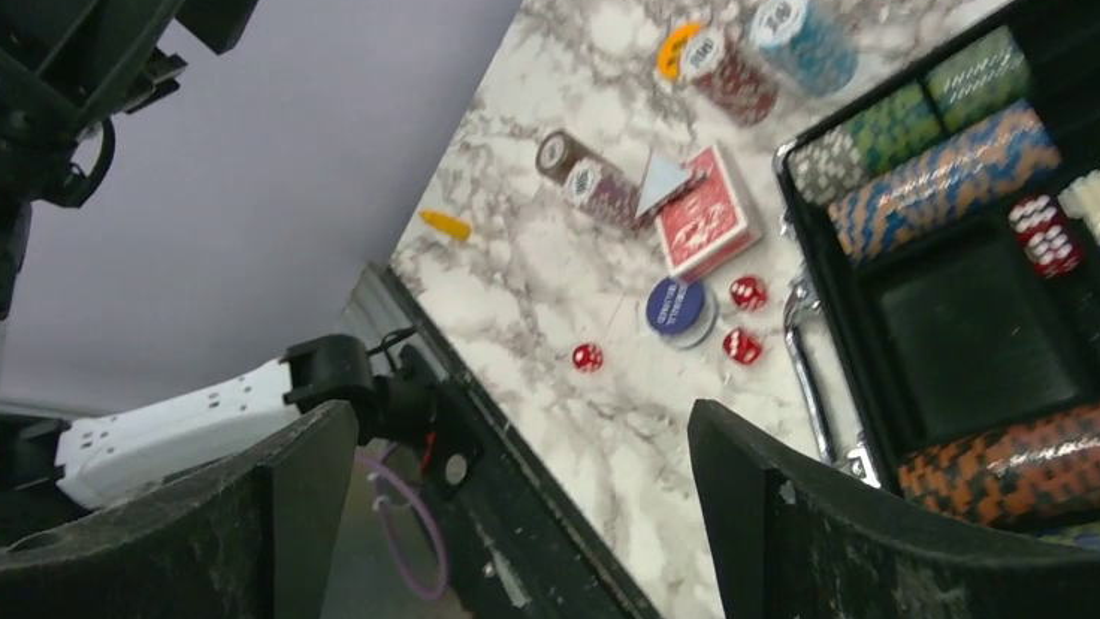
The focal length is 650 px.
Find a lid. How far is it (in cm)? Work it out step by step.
Position in the image: (673, 305)
Edges: (668, 335), (680, 282)
Size in pixels = sqrt((680 - 668)**2 + (335 - 282)**2) = 54 px
Actual size ~ 4.0 cm
Depth = focal length * actual size / size in pixels = 650 * 4.0 / 54 = 48.1 cm
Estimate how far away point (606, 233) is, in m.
0.55
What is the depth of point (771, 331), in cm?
41.4
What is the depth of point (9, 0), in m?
0.27
